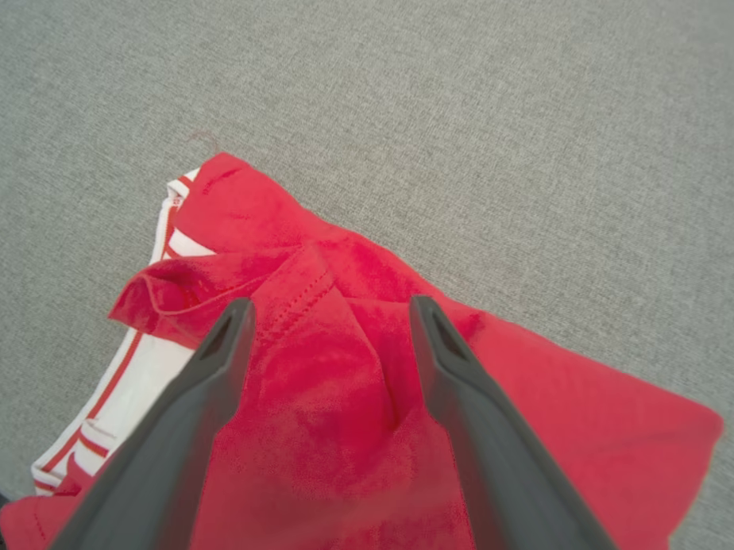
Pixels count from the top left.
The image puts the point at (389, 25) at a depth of 0.212 metres.
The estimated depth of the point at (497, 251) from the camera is 0.185 metres.
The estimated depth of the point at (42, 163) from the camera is 0.170 metres.
